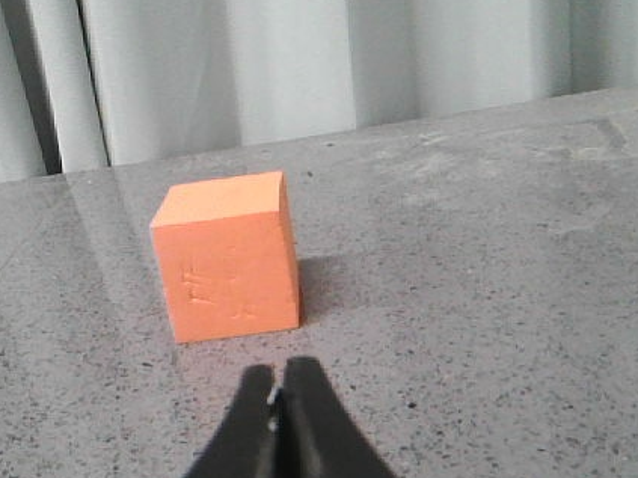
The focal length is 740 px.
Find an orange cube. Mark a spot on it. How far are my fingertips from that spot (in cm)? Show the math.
Where the fingertips would meet: pixel (297, 418), depth ≈ 11.7 cm
Orange cube: pixel (220, 231), depth ≈ 33.3 cm
Ahead = object depth - fingertip depth = 33.3 - 11.7 = 21.6 cm
Right of the fingertips ≈ -2.9 cm
Down from the fingertips ≈ -2.4 cm
Total distance = √(ahead² + right² + down²) = √(21.6² + (-2.9)² + (-2.4)²) = 21.9 cm
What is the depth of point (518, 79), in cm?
65.5
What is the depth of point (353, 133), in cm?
65.7
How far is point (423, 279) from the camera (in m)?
0.378
